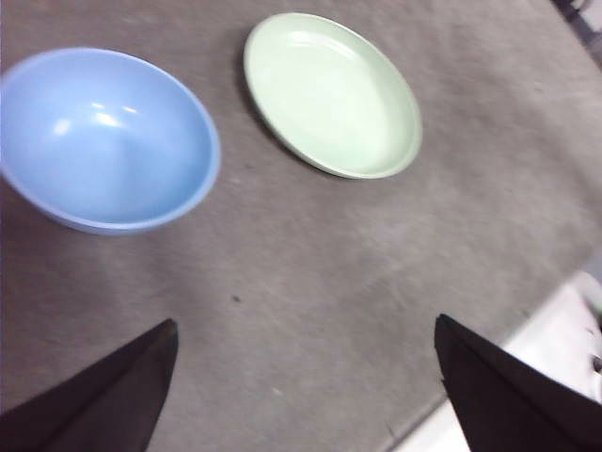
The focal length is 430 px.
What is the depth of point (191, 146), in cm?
33.6
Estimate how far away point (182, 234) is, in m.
0.331
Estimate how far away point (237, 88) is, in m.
0.413
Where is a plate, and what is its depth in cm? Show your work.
Position in the image: (331, 91)
Opposite edges: (258, 24), (403, 169)
Size in pixels = √((403 − 258)² + (169 − 24)²) = 205 px
True size ≈ 20.6 cm
Distance = focal length × true size ÷ size in pixels = 430 × 20.6 ÷ 205 = 43.2 cm
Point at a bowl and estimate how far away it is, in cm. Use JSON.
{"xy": [102, 137], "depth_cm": 32.3}
